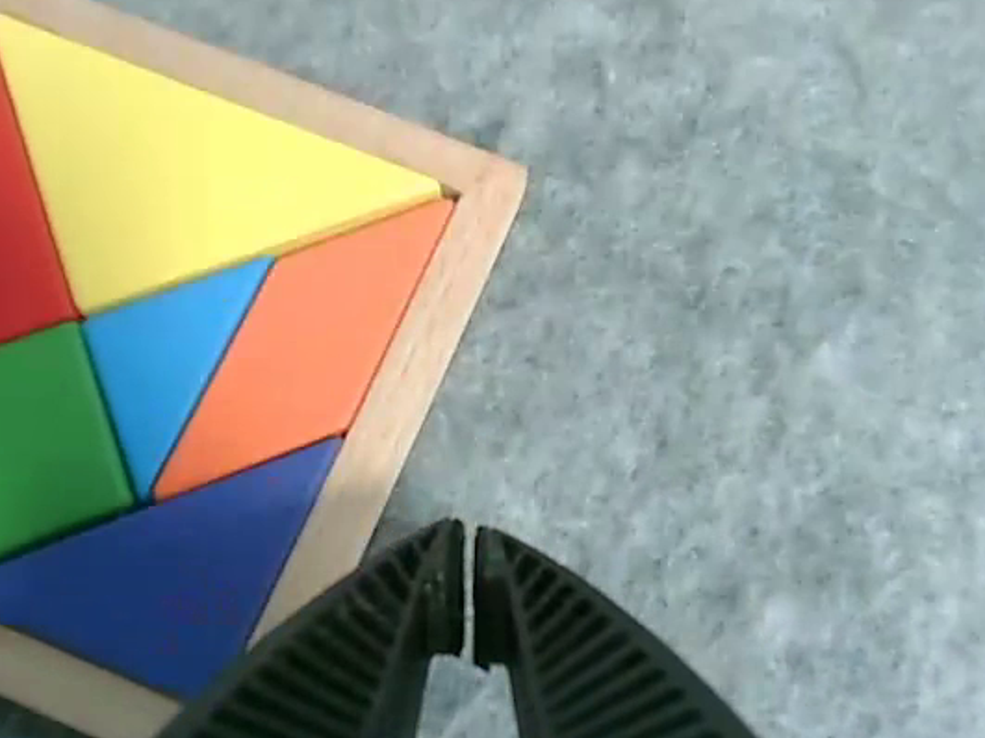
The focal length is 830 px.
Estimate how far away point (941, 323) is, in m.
0.165
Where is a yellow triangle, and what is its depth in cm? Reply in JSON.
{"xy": [167, 182], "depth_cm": 15.5}
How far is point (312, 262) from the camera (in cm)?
15.4
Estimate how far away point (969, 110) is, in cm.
18.1
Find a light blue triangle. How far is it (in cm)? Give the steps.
Location: (156, 349)
Edge pixels: (91, 317), (208, 379)
Size in the image = sqrt((208 - 91)^2 + (379 - 317)^2) = 132 px
Actual size: about 2.3 cm
Depth = focal length * actual size / size in the image = 830 * 2.3 / 132 = 14.5 cm
